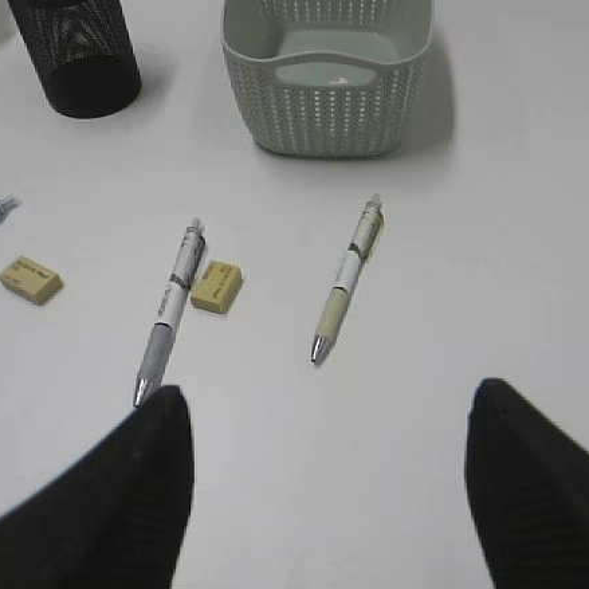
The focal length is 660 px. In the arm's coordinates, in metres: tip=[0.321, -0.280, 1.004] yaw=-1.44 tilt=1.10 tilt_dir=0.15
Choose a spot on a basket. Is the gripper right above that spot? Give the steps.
Basket: at (326, 73)
Spot straight below the gripper: below the image
Offset right in the image ≈ -0.003 m
Offset up in the image ≈ 0.358 m
Image right, in the arm's axes = (cos(yaw), sin(yaw)) = (cos(-1.44), sin(-1.44)) = (0.130, -0.991)
Image up, in the arm's axes = (-sin(yaw), cos(yaw)) = (0.991, 0.130)
Move = offset right · image right + offset up · image up = -0.003 · (0.130, -0.991) + 0.358 · (0.991, 0.130) = (0.354, 0.050) m
Target = tip + move = (0.321, -0.280) + (0.354, 0.050) = (0.675, -0.230) m
Length of the move = √(0.354² + 0.050²) = 0.358 m
Lined up (within 0.02 m)? 0.358 ≥ 0.02, so no
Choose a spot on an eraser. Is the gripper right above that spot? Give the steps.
Eraser: at (24, 278)
Spot straight below the gripper: below the image
Offset right in the image ≈ -0.195 m
Offset up in the image ≈ 0.216 m
Image right, in the arm's axes = (cos(yaw), sin(yaw)) = (cos(-1.44), sin(-1.44)) = (0.130, -0.991)
Image up, in the arm's axes = (-sin(yaw), cos(yaw)) = (0.991, 0.130)
Move = offset right · image right + offset up · image up = -0.195 · (0.130, -0.991) + 0.216 · (0.991, 0.130) = (0.189, 0.221) m
Target = tip + move = (0.321, -0.280) + (0.189, 0.221) = (0.510, -0.059) m
Length of the move = √(0.189² + 0.221²) = 0.291 m
Lined up (within 0.02 m)? 0.291 ≥ 0.02, so no
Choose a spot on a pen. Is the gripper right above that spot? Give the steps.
Pen: at (370, 222)
Spot straight below the gripper: below the image
Offset right in the image ≈ 0.025 m
Offset up in the image ≈ 0.264 m
Image right, in the arm's axes = (cos(yaw), sin(yaw)) = (cos(-1.44), sin(-1.44)) = (0.130, -0.991)
Image up, in the arm's axes = (-sin(yaw), cos(yaw)) = (0.991, 0.130)
Move = offset right · image right + offset up · image up = 0.025 · (0.130, -0.991) + 0.264 · (0.991, 0.130) = (0.265, 0.010) m
Target = tip + move = (0.321, -0.280) + (0.265, 0.010) = (0.586, -0.270) m
Length of the move = √(0.265² + 0.010²) = 0.265 m
Lined up (within 0.02 m)? 0.265 ≥ 0.02, so no
